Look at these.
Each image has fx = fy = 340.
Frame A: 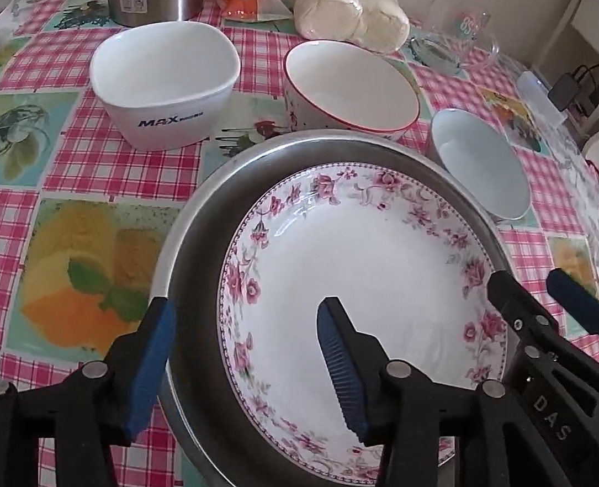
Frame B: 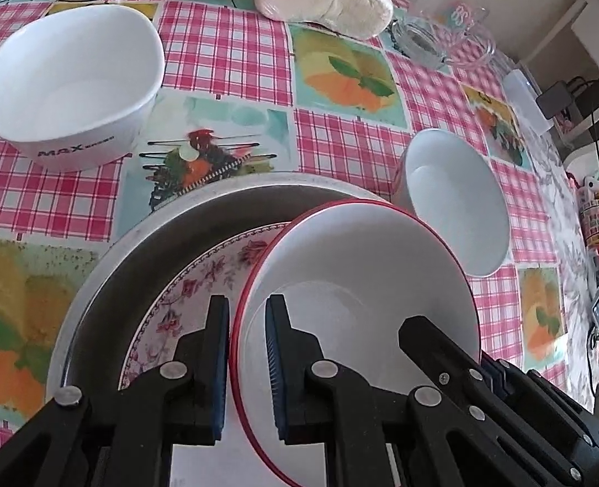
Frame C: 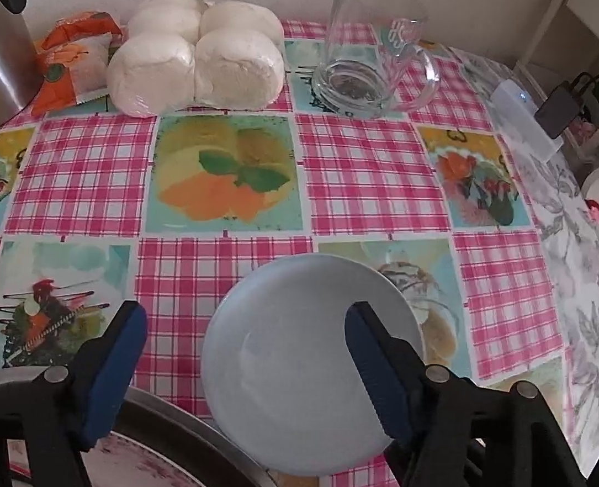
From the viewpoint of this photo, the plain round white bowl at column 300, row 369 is 7.0 inches away.
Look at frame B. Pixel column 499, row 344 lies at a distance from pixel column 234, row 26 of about 15.0 inches.
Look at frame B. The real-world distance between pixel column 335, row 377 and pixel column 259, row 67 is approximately 10.0 inches.
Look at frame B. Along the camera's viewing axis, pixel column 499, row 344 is 10.6 inches out.
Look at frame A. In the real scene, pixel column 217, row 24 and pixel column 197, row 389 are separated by 15.1 inches, point to point.
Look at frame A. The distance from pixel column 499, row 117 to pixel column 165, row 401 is 19.2 inches.
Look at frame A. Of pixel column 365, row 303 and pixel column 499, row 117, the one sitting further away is pixel column 499, row 117.
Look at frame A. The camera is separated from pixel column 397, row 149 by 8.5 inches.
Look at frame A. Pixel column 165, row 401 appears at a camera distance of 4.6 inches.
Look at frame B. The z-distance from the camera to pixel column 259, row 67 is 10.0 inches.
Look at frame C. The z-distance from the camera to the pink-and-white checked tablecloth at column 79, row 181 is 8.7 inches.
